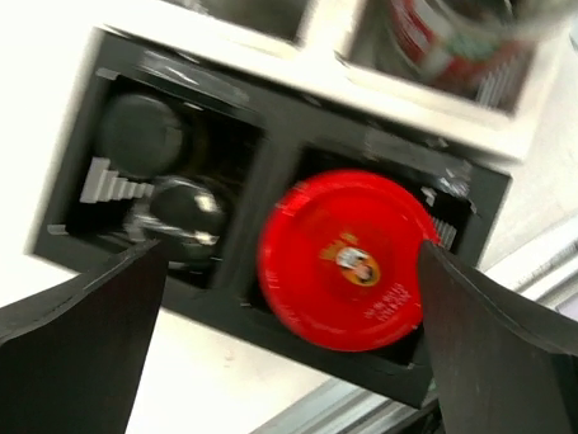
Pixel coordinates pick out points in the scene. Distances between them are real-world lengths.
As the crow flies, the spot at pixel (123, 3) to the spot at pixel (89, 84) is 38 mm.
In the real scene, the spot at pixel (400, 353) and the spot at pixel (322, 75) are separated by 122 mm, point to point.
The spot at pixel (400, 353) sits 213 mm from the camera.
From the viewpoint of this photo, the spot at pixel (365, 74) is 200 mm away.
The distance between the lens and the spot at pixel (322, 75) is 203 mm.
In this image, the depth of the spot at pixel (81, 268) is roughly 226 mm.
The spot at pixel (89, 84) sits 218 mm from the camera.
